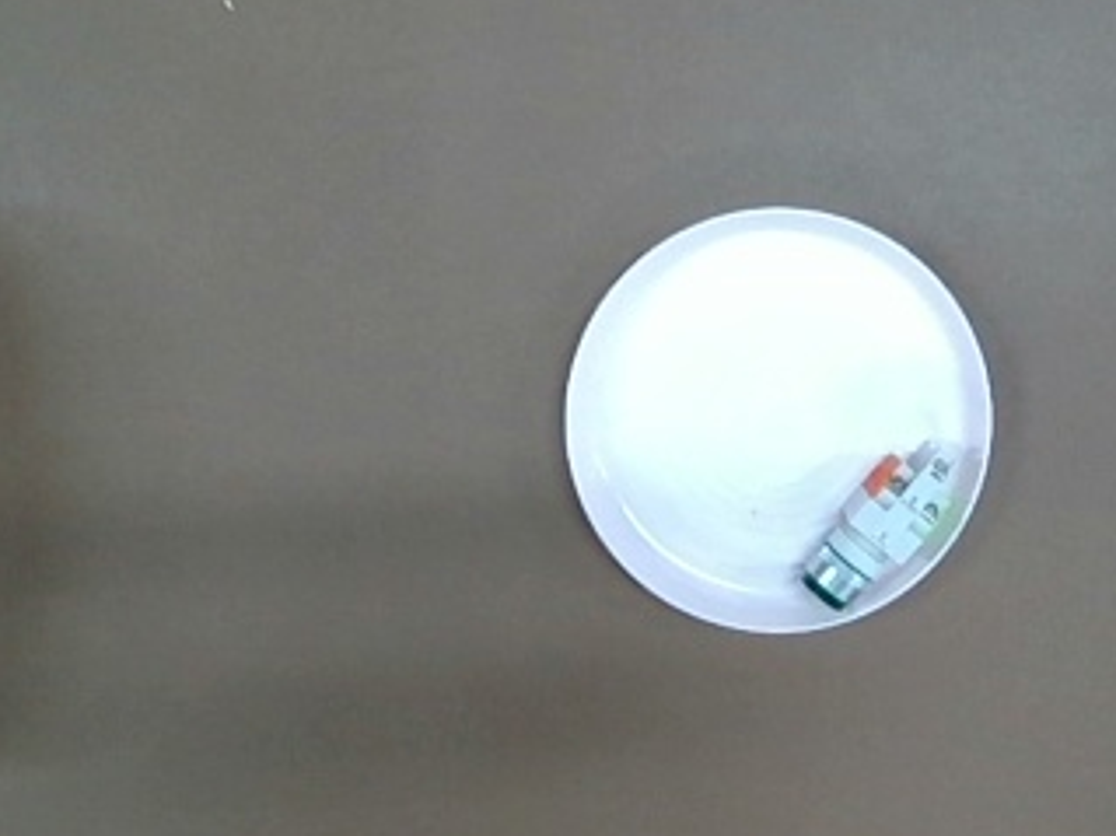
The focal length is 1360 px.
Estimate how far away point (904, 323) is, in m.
0.594
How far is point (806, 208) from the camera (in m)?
0.592
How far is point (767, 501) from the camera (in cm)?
60.5
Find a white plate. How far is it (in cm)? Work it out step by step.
Location: (774, 351)
Endpoints: (568, 421), (991, 421)
Span in pixels = 991 - 568 = 423 px
Actual span ~ 18.4 cm
Distance from the camera = focal length * actual span / span in pixels = 1360 * 18.4 / 423 = 59.2 cm
